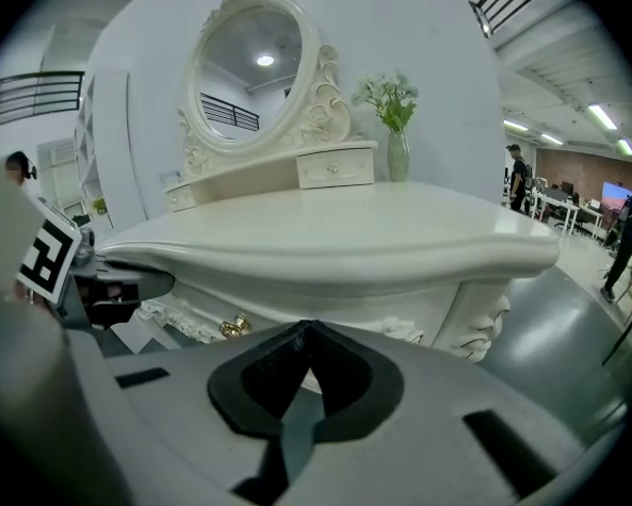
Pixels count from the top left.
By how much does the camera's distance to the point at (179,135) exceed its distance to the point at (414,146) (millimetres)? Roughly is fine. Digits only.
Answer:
68
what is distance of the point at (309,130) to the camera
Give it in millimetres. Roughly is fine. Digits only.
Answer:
370
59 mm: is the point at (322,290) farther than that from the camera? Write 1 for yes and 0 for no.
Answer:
1
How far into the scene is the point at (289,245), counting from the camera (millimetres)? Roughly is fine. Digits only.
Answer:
91
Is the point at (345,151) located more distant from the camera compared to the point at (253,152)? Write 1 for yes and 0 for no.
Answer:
0
